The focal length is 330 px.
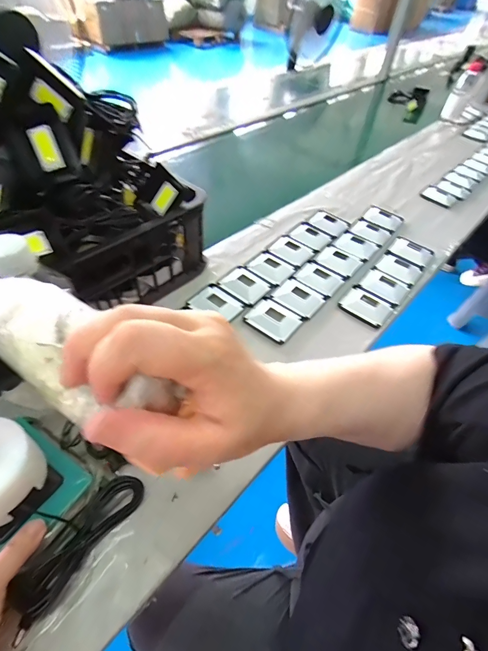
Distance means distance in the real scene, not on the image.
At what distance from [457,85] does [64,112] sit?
1350 mm

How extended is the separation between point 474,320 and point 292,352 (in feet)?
5.566

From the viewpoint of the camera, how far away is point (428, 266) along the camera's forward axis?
2.177 ft

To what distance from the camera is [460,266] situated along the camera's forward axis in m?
1.765

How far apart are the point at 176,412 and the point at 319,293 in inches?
18.26

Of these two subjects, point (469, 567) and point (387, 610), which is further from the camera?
point (387, 610)

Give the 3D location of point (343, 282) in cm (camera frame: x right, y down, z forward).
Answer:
(18.3, -7.8, 61.0)

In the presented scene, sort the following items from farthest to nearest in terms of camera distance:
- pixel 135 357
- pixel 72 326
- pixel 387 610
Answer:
1. pixel 387 610
2. pixel 72 326
3. pixel 135 357

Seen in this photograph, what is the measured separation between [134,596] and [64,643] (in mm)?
59

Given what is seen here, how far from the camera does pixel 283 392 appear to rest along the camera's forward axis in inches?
7.85

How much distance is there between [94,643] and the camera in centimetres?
28.0

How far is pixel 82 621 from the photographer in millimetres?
292

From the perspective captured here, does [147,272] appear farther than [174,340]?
Yes

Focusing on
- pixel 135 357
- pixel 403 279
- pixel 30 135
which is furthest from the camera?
pixel 403 279

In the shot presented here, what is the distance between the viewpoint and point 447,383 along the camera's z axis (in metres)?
0.277

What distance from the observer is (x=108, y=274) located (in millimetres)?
445

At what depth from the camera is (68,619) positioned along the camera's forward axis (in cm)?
29.4

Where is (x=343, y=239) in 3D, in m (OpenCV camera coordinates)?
(0.205, -0.178, 0.689)

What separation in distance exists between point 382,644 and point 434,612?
0.043m

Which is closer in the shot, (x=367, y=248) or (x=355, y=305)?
(x=355, y=305)

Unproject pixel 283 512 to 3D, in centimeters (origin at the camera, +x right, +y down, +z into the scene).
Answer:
(10.3, 48.8, 87.2)

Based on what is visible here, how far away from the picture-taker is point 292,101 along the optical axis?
165.0 cm

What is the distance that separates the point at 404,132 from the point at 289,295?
1506 millimetres
